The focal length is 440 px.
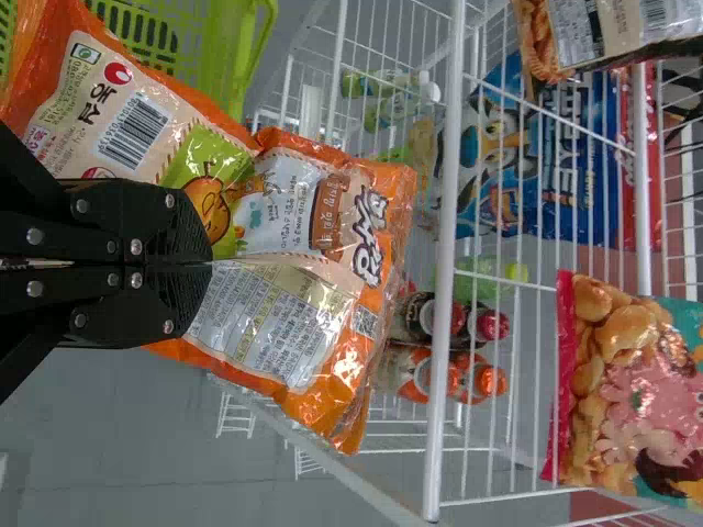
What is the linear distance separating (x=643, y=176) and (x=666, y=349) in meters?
0.22

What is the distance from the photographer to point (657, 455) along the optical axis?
31.2 cm

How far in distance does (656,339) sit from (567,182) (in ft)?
0.67

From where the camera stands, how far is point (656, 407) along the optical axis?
0.31 meters

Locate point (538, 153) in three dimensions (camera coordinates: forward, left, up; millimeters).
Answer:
(475, -201, 119)

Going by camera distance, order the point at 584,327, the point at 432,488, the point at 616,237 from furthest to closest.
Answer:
the point at 616,237
the point at 584,327
the point at 432,488

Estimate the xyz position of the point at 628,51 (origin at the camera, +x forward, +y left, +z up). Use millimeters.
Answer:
(357, -227, 175)

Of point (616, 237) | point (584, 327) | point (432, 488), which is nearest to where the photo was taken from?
point (432, 488)

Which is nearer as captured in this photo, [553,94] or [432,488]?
[432,488]

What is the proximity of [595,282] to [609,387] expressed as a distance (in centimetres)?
8.6

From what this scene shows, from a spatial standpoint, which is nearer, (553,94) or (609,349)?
(609,349)

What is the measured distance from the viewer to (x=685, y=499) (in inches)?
11.92

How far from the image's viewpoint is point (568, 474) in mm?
341

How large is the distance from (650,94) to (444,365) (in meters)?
0.41

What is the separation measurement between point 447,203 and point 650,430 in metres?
0.22

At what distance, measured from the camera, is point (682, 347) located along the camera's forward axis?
31.4 cm

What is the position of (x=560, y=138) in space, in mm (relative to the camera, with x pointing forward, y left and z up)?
(462, -219, 132)

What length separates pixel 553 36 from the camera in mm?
368

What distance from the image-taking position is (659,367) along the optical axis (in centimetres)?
31.7

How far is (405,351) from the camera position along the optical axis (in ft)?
1.67

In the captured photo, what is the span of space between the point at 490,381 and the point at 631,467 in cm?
18.7

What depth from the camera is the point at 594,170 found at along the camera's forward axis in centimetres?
46.1
